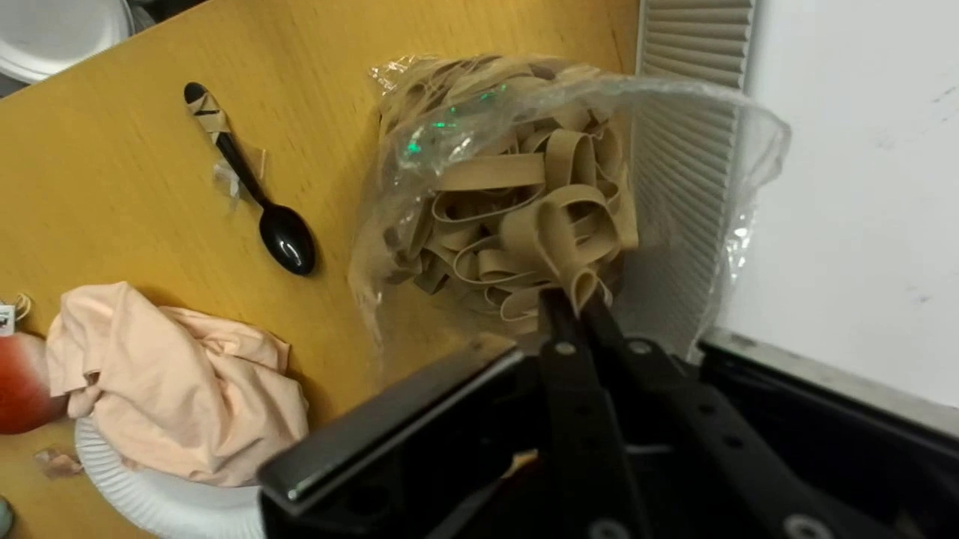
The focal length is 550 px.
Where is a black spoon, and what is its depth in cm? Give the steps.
Pixel: (285, 233)
Opposite edges: (194, 82), (308, 272)
Span in pixels = sqrt((308 - 194)^2 + (272 - 82)^2) = 222 px
True span ≈ 15.5 cm
Distance from the camera = focal length * true span / span in pixels = 550 * 15.5 / 222 = 38.4 cm
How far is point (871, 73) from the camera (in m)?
0.223
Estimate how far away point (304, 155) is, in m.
0.402
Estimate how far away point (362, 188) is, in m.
0.409
